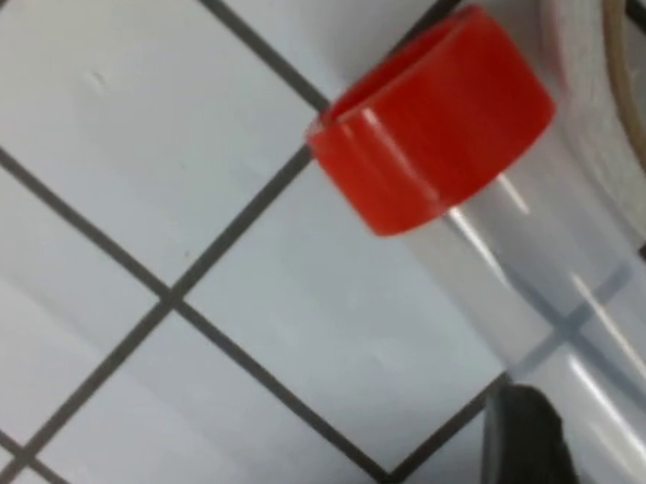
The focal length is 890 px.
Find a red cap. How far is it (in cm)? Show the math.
Position in the image: (449, 112)
Edge pixels: (342, 191), (521, 57)
Span in pixels = sqrt((521 - 342)**2 + (191 - 57)**2) = 224 px
Actual span ~ 2.8 cm
Distance = focal length * actual span / span in pixels = 890 * 2.8 / 224 = 11.1 cm
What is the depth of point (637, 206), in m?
0.113
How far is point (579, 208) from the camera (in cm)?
12.9
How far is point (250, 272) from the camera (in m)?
0.137
